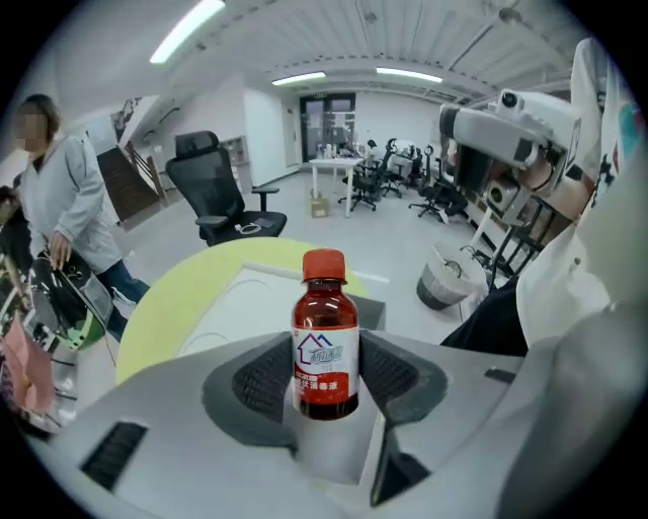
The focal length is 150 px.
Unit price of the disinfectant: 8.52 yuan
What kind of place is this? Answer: It is a bright indoor workspace with white walls, desks and office chairs.
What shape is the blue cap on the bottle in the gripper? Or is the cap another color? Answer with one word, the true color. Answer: Red
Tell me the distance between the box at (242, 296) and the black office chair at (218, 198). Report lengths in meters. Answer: 1.07
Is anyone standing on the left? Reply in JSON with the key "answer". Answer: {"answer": "yes"}
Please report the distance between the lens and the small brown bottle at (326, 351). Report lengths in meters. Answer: 0.08
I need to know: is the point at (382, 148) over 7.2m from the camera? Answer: No
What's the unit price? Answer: 8.52 yuan
